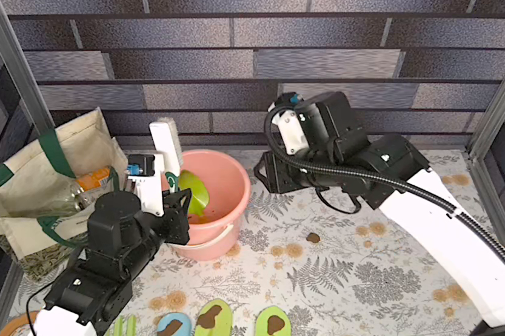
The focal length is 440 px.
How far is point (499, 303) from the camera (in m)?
0.460
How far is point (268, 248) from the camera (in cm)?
103.4
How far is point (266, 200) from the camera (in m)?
1.121
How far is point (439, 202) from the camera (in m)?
0.489
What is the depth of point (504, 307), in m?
0.455
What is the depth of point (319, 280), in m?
0.976
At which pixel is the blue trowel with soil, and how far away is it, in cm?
(173, 333), 89.4 cm
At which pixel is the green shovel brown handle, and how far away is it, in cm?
(273, 327), 90.9 cm
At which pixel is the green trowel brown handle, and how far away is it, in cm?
(213, 324), 91.1 cm
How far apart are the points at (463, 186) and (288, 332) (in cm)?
62.7
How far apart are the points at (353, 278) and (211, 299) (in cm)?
32.0
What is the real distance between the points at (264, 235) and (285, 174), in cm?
42.3
